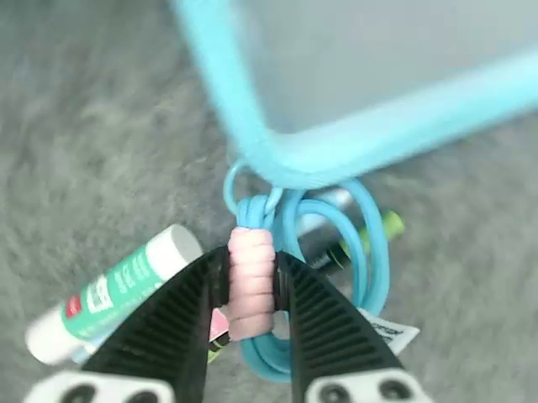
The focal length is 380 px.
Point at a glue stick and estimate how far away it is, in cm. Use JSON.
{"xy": [92, 312], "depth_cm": 14.9}
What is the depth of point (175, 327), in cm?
9.4
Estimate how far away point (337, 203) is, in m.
0.15
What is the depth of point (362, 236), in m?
0.16
